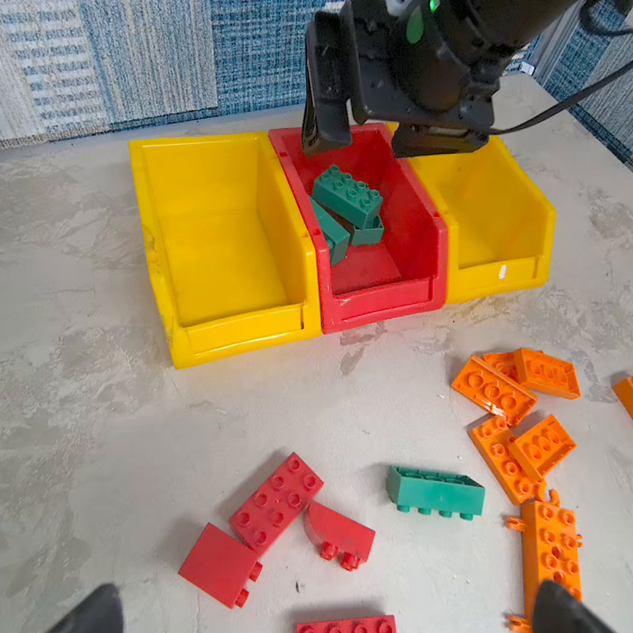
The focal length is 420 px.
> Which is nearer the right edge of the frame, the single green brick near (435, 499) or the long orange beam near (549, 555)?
The long orange beam.
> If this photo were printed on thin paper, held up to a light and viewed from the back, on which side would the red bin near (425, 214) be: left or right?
Left.
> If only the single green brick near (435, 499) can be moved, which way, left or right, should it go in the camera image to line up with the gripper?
Left.
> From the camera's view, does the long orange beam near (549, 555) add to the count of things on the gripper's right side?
Yes.
